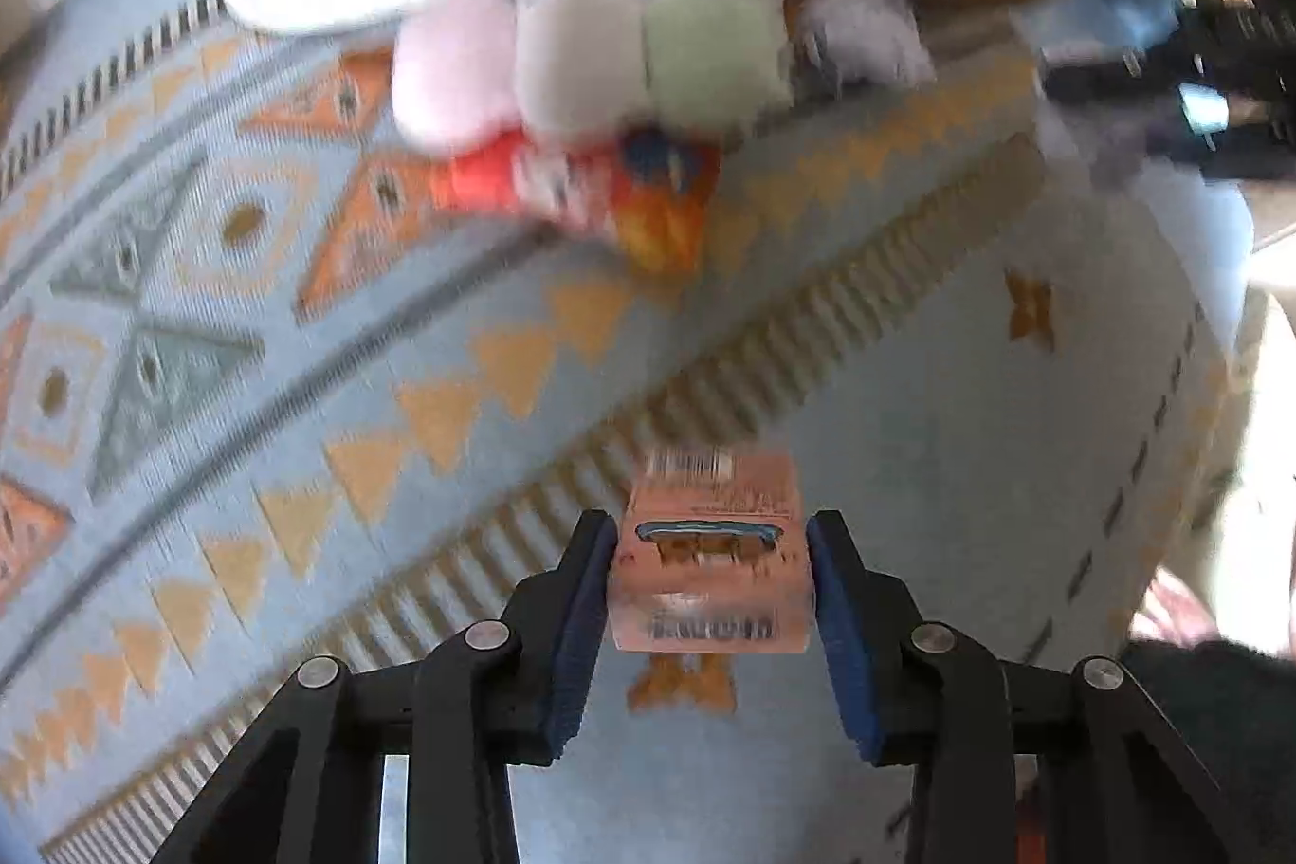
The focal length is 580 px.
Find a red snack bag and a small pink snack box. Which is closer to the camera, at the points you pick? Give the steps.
Red snack bag: at (599, 188), depth: about 16.1 cm
Small pink snack box: at (713, 558), depth: about 10.2 cm
Compare the depths: 10.2 < 16.1
Closer: small pink snack box
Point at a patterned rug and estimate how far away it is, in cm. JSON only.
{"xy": [238, 350], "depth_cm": 12.3}
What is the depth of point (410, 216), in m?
0.148
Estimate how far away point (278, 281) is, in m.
0.131
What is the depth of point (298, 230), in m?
0.136
